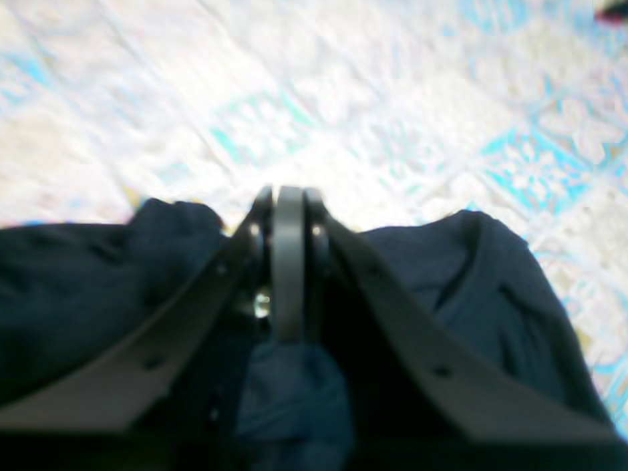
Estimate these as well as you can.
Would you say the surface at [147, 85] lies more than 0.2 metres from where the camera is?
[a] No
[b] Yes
[b] Yes
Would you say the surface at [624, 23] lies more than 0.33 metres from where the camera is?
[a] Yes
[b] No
[a] Yes
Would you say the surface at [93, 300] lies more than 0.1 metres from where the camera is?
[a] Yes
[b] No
[a] Yes
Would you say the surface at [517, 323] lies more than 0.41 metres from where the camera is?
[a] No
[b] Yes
[a] No
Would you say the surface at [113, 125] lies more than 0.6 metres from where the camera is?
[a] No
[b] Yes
[a] No
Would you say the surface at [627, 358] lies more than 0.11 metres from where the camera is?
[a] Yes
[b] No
[a] Yes
